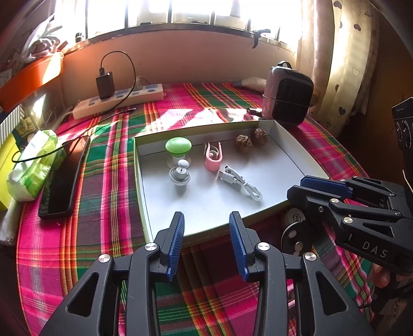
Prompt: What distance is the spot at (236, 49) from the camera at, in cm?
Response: Somewhere near 42.3 centimetres.

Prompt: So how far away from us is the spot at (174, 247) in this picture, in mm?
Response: Maybe 82 millimetres.

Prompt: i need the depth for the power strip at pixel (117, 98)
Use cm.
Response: Its depth is about 31.5 centimetres.

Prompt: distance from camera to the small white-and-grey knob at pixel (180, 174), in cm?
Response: That's 17.7 centimetres.

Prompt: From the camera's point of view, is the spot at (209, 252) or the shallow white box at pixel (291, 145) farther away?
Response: My answer is the shallow white box at pixel (291, 145).

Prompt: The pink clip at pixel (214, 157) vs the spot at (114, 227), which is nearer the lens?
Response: The spot at (114, 227) is closer.

